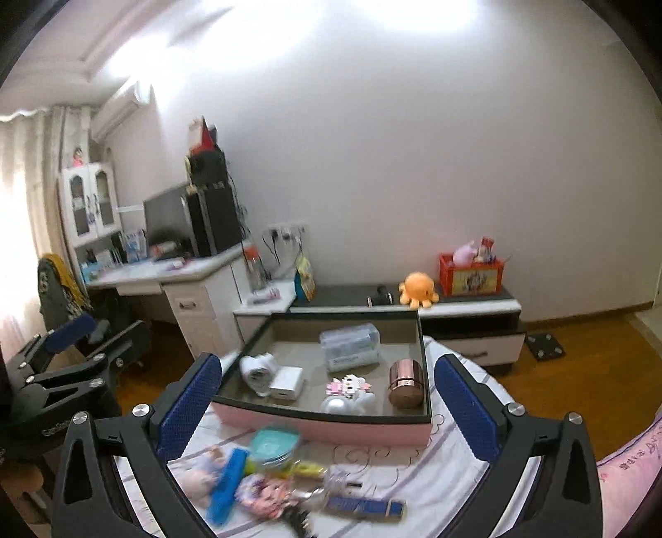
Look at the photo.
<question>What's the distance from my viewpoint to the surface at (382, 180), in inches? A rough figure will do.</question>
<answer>about 49 inches</answer>
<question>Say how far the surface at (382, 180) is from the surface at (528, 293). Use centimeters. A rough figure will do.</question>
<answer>about 118 centimeters</answer>
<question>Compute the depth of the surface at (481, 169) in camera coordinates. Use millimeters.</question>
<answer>about 1091 millimeters</answer>
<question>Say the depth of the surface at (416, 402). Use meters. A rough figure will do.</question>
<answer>about 0.28 meters</answer>
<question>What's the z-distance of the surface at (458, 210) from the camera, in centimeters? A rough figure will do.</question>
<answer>about 121 centimeters</answer>
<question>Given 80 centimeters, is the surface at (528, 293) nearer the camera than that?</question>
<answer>no</answer>
